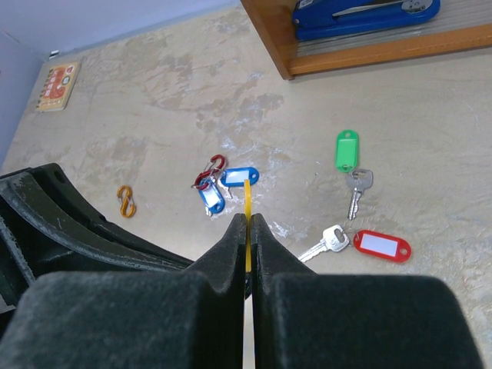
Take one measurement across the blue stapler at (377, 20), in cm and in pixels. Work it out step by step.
True size: about 14.4 cm
Edges: (293, 20), (427, 20)
Size in the image = 427 - 293 = 134 px
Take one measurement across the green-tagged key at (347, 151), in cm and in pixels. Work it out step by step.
True size: about 2.2 cm
Edges: (336, 151), (357, 151)
Size in the image = 357 - 336 = 21 px
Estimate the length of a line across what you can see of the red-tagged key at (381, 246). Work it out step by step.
True size: about 2.1 cm
Edges: (379, 256), (385, 234)
Size in the image = sqrt((385 - 379)^2 + (256 - 234)^2) = 23 px
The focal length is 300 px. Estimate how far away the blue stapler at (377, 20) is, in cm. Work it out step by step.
Depth = focal length * true size / size in the image = 300 * 14.4 / 134 = 32.2 cm
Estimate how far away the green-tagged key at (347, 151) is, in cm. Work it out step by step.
Depth = focal length * true size / size in the image = 300 * 2.2 / 21 = 31.4 cm
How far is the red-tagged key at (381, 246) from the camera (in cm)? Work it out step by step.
Depth = focal length * true size / size in the image = 300 * 2.1 / 23 = 27.4 cm
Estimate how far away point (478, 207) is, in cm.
25.3
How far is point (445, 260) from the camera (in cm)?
25.1
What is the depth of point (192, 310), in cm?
3.3
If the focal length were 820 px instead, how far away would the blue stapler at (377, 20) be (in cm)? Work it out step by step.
Depth = focal length * true size / size in the image = 820 * 14.4 / 134 = 88.1 cm
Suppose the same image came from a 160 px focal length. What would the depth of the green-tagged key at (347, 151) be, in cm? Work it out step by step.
Depth = focal length * true size / size in the image = 160 * 2.2 / 21 = 16.8 cm
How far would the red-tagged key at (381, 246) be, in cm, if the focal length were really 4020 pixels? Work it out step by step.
Depth = focal length * true size / size in the image = 4020 * 2.1 / 23 = 367.0 cm
